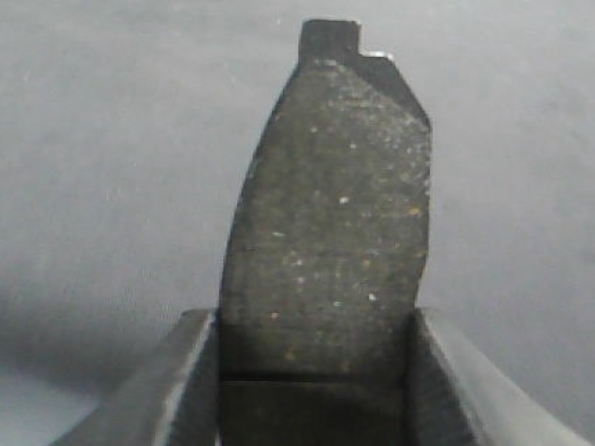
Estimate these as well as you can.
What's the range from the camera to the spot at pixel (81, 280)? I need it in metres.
The depth is 0.445 metres.
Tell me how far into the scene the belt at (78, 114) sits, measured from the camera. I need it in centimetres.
Estimated at 59.4 centimetres.
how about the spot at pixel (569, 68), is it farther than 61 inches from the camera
No.
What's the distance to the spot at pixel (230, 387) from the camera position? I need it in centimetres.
That's 12.6 centimetres.
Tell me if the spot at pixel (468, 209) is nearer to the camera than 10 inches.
No.
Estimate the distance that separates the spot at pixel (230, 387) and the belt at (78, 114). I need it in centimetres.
Roughly 51.5 centimetres.
